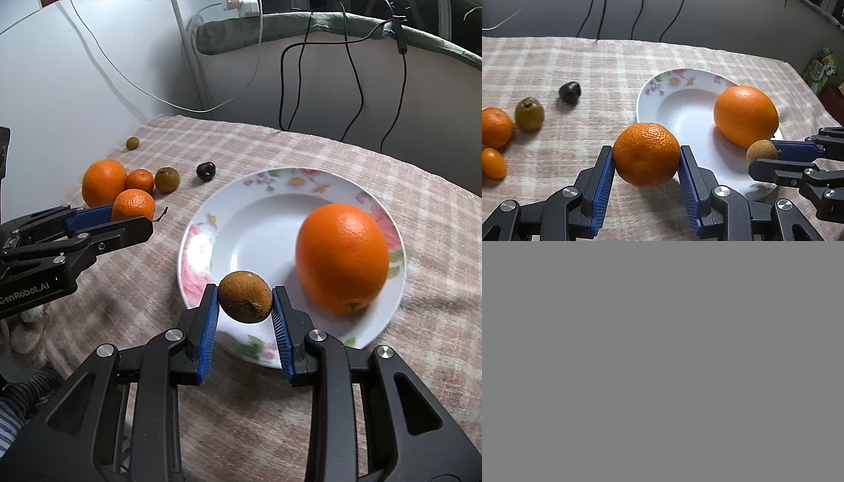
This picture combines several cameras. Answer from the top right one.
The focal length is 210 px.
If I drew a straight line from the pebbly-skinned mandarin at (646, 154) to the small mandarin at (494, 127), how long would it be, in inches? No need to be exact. 6
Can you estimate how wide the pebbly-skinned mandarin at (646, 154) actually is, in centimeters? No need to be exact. 4
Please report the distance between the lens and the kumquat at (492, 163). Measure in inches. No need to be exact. 5
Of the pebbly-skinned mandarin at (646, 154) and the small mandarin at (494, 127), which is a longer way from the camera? small mandarin
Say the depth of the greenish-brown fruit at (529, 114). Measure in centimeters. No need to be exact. 18
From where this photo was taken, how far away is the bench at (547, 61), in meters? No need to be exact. 0.27
